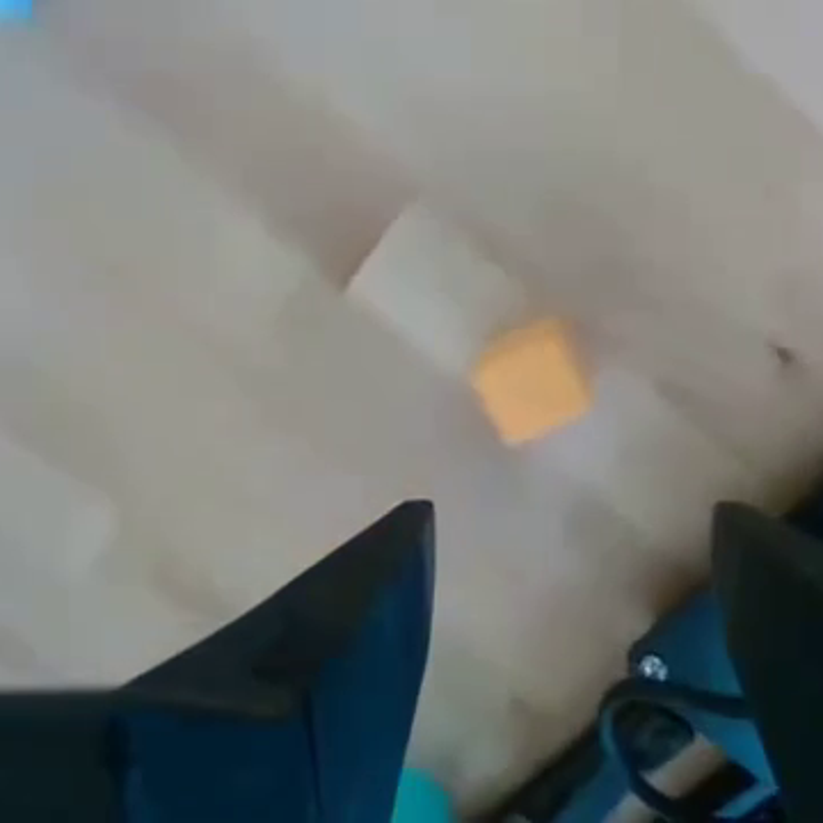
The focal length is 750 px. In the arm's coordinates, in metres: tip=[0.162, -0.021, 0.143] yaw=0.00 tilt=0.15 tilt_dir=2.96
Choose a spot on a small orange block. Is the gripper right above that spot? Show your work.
Small orange block: at (531, 380)
Where the gripper would land: (604, 316)
Error right in the picture ≈ -0.022 m
Error up in the picture ≈ -0.017 m
Picture right, in the arm's axes = (cos(yaw), sin(yaw)) = (cos(0.00), sin(0.00)) = (1.000, 0.000)
Picture up, in the arm's axes = (-sin(yaw), cos(yaw)) = (0.000, 1.000)
Move = error right * picture right + error up * picture up = -0.022 * (1.000, 0.000) + (-0.017) * (0.000, 1.000) = (-0.022, -0.017) m
Goal = tip + move = (0.162, -0.021) + (-0.022, -0.017) = (0.140, -0.038) m
Distance to move = sqrt((-0.022)^2 + (-0.017)^2) = 0.028 m
Lined up (within 0.02 m)? 0.028 >= 0.02, so no
